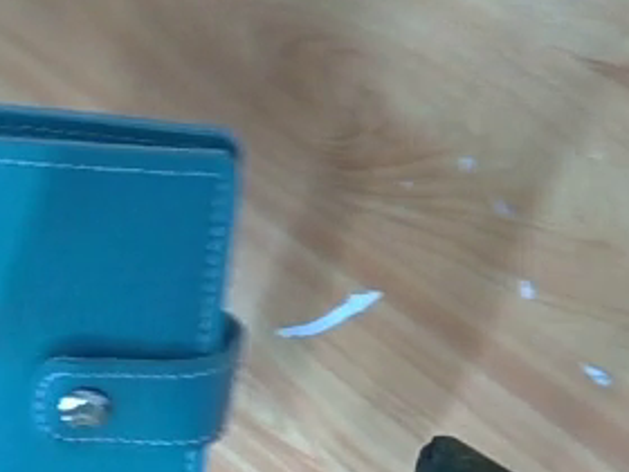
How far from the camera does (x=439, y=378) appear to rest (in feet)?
0.852

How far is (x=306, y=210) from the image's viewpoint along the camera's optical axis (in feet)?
0.887

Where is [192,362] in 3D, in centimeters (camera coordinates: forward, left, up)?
(18.0, 2.3, -2.4)

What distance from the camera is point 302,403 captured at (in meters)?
0.278

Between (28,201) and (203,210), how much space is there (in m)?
0.030

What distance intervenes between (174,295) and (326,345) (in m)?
0.106

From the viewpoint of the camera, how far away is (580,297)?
9.55 inches

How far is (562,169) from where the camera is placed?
24.1cm

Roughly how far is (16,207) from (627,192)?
0.143 meters

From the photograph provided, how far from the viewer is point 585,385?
24.5 centimetres

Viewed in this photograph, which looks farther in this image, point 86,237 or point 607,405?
point 607,405

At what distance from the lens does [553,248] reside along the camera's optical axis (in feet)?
0.801

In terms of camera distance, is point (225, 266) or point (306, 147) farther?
point (306, 147)

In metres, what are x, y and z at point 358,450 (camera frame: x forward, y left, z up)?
(0.272, -0.012, -0.061)

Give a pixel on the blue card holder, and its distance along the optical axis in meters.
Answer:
[32,313], 0.172 meters

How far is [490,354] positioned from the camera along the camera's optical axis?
9.97 inches

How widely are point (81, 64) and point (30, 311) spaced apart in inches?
5.65

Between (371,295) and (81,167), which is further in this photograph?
(371,295)
